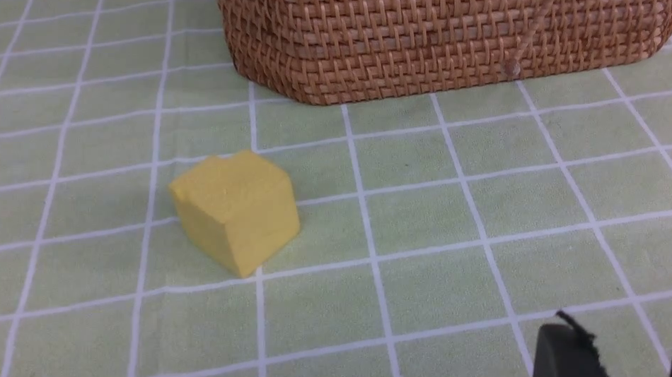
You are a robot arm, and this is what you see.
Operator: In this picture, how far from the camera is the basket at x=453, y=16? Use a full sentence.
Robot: The basket at x=453, y=16 sits 12 in from the camera.
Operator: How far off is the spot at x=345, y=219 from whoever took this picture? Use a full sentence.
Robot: The distance from the camera to the spot at x=345, y=219 is 11 in.
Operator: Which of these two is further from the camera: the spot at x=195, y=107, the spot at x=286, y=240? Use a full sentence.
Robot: Comparing how far the spot at x=195, y=107 and the spot at x=286, y=240 are from the camera, the farther is the spot at x=195, y=107.
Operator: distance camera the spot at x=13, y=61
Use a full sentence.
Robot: The distance from the camera to the spot at x=13, y=61 comes out to 16 in.
